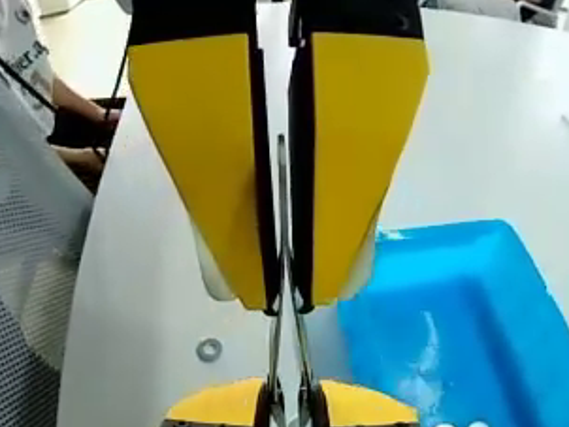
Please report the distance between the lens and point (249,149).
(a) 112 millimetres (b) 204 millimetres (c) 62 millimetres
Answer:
(c) 62 millimetres
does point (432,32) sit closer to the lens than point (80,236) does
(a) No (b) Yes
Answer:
(a) No
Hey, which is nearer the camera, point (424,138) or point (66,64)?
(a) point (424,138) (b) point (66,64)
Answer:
(a) point (424,138)
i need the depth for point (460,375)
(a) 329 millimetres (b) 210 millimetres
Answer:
(b) 210 millimetres
